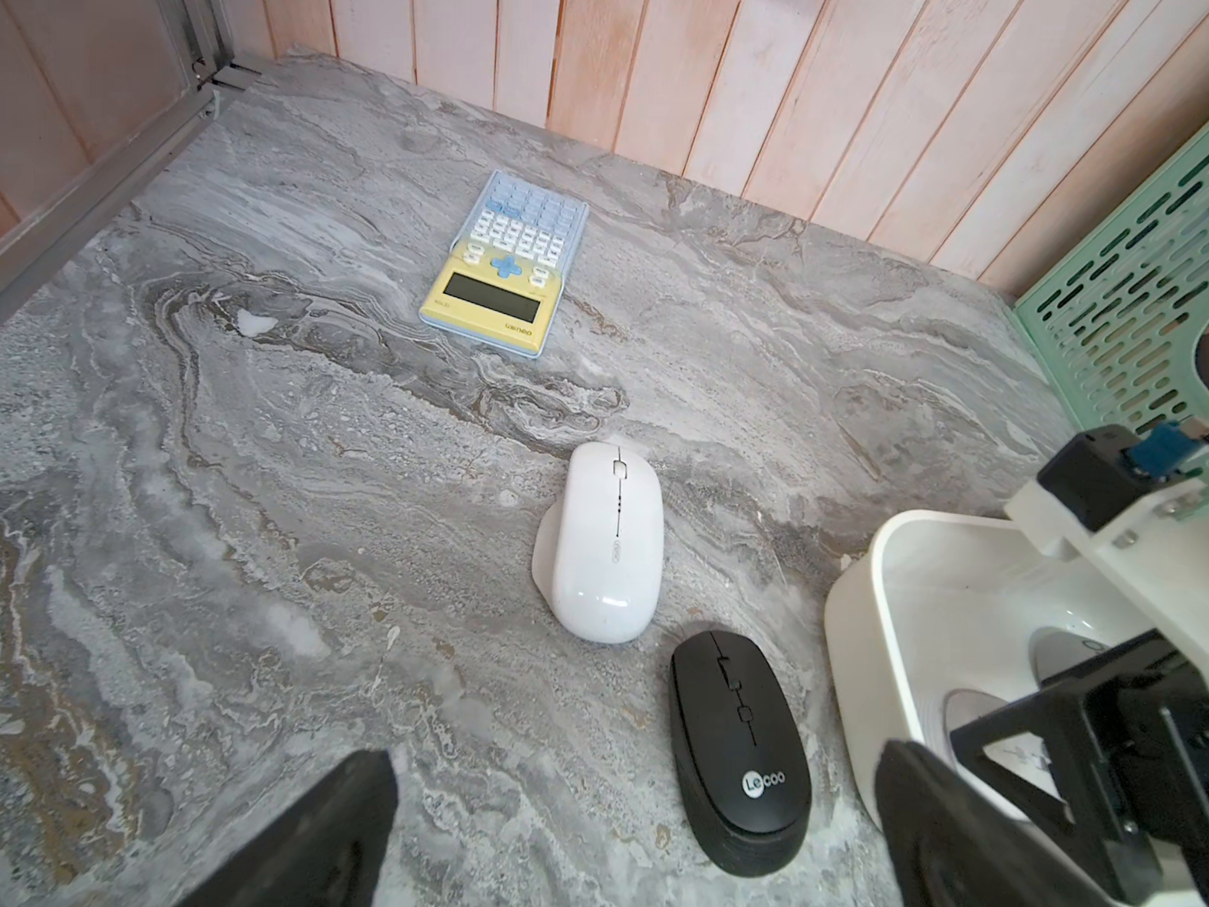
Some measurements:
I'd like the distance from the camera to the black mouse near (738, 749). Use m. 0.227 m
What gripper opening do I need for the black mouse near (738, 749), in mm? 58 mm
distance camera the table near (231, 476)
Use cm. 25.4 cm
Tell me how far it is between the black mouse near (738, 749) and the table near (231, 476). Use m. 0.270 m
